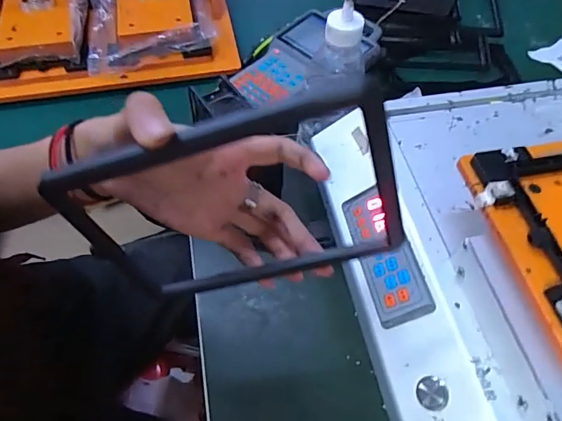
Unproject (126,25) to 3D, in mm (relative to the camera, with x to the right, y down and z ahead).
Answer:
(-214, -256, 592)

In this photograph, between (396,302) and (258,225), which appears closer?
(258,225)

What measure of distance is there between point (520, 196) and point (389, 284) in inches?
4.34

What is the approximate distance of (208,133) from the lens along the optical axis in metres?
0.185

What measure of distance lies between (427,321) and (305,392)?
0.149m

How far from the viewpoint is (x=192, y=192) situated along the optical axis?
0.263 m

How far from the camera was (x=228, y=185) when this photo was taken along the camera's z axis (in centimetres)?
25.8

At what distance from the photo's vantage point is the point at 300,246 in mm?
275

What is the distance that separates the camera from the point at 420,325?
0.319 metres

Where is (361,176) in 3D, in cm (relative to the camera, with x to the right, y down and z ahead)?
(7.4, -3.2, 40.8)

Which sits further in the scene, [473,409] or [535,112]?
[535,112]

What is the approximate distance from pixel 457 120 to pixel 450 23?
0.344 metres

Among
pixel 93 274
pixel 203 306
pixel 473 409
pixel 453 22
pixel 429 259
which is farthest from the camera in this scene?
pixel 453 22

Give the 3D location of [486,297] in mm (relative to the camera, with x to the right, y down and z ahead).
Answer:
(145, 62, 316)

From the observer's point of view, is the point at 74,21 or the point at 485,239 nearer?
the point at 485,239

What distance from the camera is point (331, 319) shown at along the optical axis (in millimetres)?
433

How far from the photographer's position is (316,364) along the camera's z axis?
16.42 inches

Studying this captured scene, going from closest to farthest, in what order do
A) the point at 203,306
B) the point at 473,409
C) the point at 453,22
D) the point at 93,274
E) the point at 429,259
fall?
the point at 473,409 < the point at 429,259 < the point at 203,306 < the point at 93,274 < the point at 453,22

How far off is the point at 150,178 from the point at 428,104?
0.291m

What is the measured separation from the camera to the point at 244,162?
0.253 m

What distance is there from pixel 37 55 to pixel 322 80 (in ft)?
1.273

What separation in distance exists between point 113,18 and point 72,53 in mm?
86

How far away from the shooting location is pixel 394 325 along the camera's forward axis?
330mm
